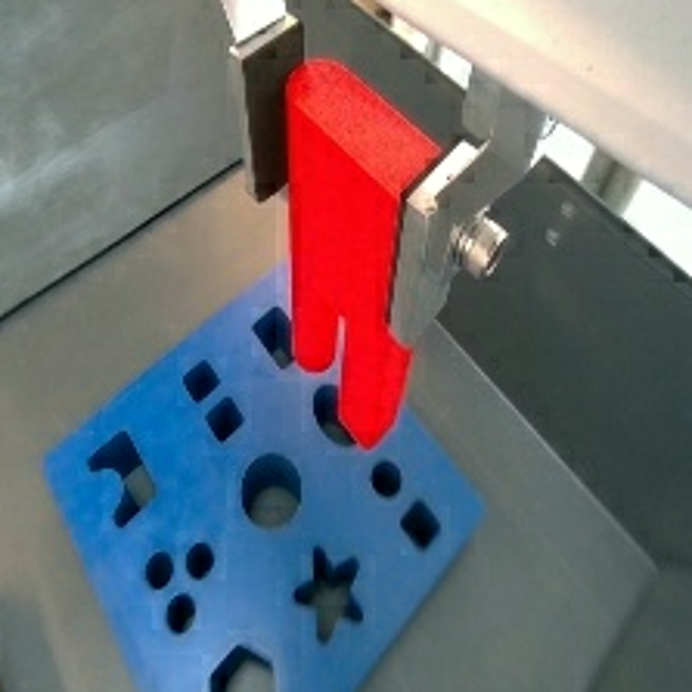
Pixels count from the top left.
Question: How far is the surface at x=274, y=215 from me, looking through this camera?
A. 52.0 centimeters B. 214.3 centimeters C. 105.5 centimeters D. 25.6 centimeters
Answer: A

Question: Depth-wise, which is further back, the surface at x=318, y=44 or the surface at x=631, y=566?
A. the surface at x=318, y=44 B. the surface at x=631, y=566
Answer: A

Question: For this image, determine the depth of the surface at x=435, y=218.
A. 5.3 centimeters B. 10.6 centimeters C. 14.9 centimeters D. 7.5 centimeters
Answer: B

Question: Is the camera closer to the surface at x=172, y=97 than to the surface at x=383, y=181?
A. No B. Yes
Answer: A

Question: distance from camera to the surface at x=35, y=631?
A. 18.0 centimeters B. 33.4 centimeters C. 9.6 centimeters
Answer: B

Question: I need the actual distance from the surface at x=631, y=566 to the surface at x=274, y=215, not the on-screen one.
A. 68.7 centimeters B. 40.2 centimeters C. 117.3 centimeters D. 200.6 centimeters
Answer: B

